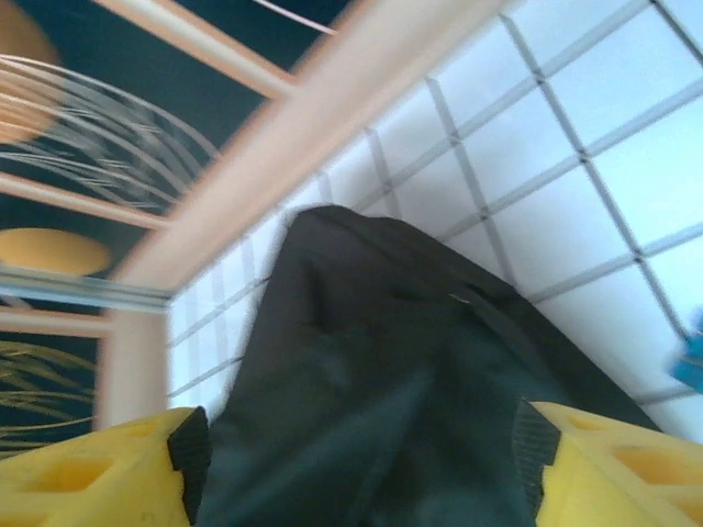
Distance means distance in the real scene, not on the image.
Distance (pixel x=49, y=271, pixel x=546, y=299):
85 cm
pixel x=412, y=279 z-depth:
37 cm
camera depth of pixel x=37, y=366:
76 cm
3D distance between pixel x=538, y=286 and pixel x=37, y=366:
83 cm
